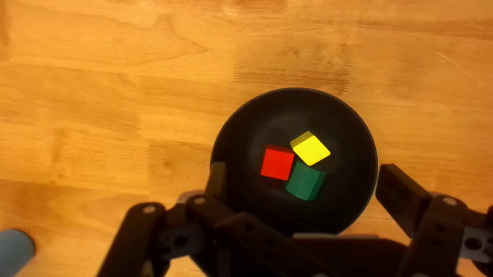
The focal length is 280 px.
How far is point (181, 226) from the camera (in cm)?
11.1
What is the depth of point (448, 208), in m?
0.110
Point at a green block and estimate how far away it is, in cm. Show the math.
Position in the image: (303, 184)
Edges: (290, 175), (319, 188)
Size in pixels = sqrt((319 - 290)^2 + (188 - 175)^2) = 32 px
Real size ≈ 3.7 cm
Distance from the camera = focal length * real size / size in pixels = 280 * 3.7 / 32 = 32.4 cm
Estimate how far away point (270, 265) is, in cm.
7.5
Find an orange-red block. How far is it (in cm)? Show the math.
Position in the image: (279, 155)
Edges: (274, 177), (281, 147)
Size in pixels = sqrt((281 - 274)^2 + (177 - 147)^2) = 31 px
Real size ≈ 3.8 cm
Distance from the camera = focal length * real size / size in pixels = 280 * 3.8 / 31 = 34.3 cm
